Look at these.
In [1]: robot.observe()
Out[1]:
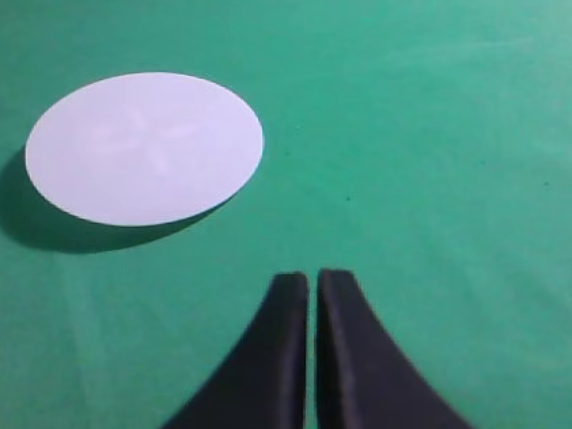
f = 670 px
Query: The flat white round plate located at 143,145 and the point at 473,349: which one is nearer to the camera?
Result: the point at 473,349
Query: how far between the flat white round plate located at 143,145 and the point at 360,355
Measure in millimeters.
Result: 272 millimeters
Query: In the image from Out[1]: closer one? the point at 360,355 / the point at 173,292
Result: the point at 360,355
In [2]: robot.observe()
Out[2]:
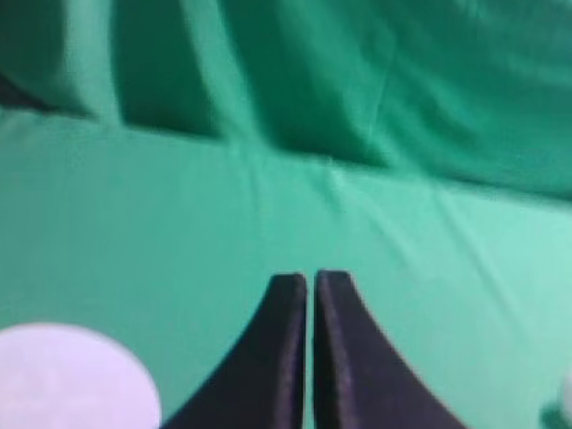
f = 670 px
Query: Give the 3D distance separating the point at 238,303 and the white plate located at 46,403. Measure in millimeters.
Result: 163 millimeters
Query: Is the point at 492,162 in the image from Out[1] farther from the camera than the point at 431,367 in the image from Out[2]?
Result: no
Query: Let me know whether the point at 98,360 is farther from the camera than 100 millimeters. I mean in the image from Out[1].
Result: yes
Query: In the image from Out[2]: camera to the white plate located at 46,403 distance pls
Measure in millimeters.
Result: 383 millimeters
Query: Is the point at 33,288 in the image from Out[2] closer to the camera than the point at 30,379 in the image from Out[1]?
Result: no
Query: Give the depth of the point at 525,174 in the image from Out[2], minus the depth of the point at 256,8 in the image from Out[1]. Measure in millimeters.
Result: 403 millimeters
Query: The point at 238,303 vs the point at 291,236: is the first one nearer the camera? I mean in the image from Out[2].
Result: yes
